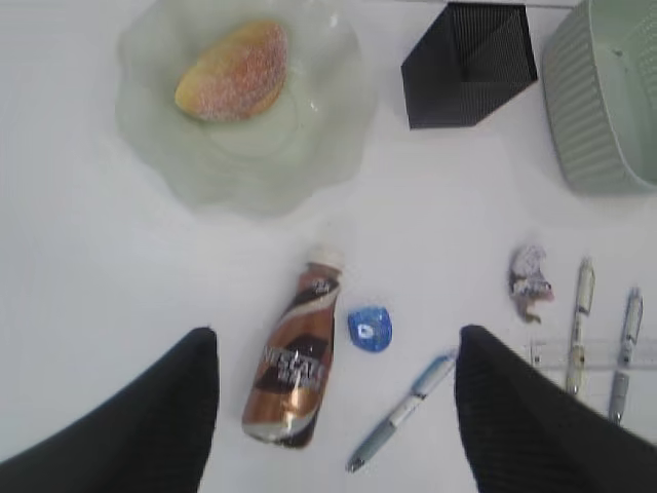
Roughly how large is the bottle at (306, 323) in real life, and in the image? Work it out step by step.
True size ≈ 15.6 cm
Edges: (272, 442), (328, 248)
Apparent size = √((328 − 272)² + (442 − 248)²) = 202 px
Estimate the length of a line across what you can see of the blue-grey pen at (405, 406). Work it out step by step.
True size ≈ 14.2 cm
Edges: (349, 471), (454, 351)
Apparent size = √((454 − 349)² + (471 − 351)²) = 159 px
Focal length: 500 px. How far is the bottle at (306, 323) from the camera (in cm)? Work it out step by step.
Depth = focal length × true size / apparent size = 500 × 15.6 / 202 = 38.6 cm
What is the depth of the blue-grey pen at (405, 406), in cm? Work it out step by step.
Depth = focal length × true size / apparent size = 500 × 14.2 / 159 = 44.7 cm
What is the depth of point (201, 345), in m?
0.105
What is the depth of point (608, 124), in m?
0.443
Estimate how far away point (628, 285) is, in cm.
52.8
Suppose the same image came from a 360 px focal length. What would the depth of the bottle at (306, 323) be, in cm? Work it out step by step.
Depth = focal length × true size / apparent size = 360 × 15.6 / 202 = 27.8 cm
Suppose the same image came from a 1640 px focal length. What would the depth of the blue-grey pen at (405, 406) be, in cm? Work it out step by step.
Depth = focal length × true size / apparent size = 1640 × 14.2 / 159 = 146.5 cm
